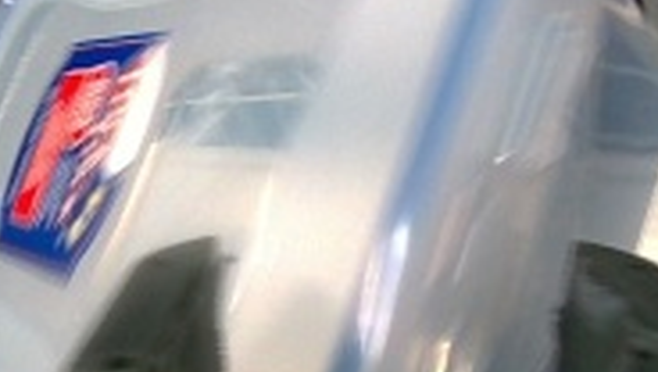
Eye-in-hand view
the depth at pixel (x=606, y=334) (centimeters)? It's roughly 9.0 cm from the lens.
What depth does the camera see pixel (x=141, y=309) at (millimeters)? Roughly 85 mm from the viewpoint.
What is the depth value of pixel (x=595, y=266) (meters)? 0.101 m or so.
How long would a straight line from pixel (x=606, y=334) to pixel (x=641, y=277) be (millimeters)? I get 10 mm.
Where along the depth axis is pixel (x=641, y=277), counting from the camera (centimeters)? 9.6 cm from the camera.
